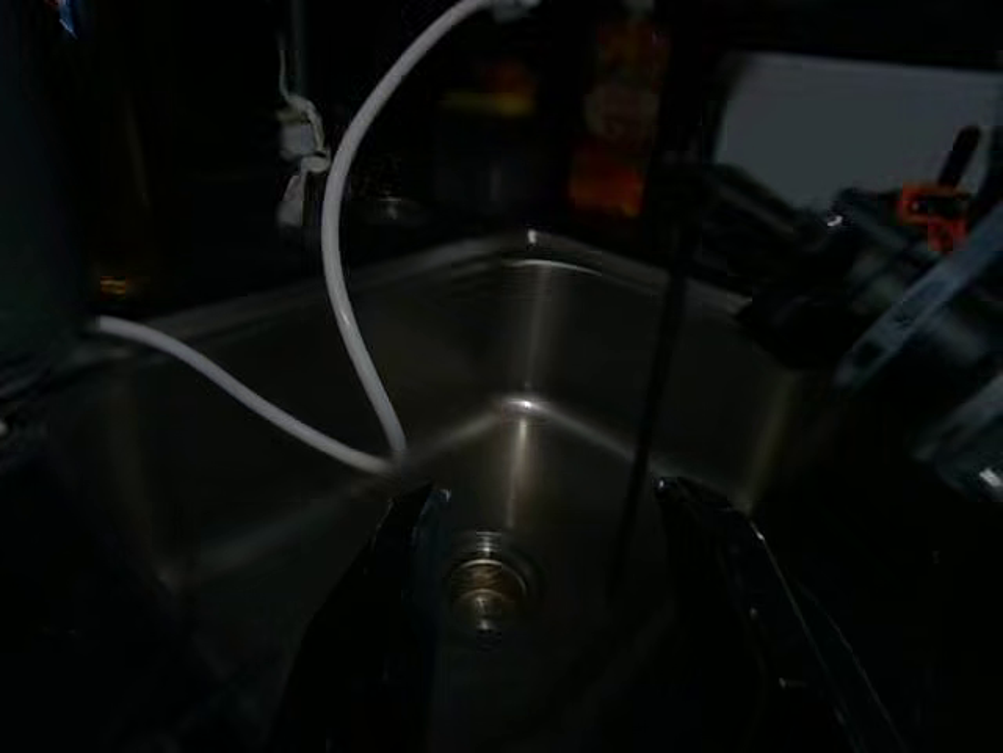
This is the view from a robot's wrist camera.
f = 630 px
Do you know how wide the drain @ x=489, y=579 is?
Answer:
7.5 cm
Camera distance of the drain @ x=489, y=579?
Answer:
I'd say 54.3 cm.
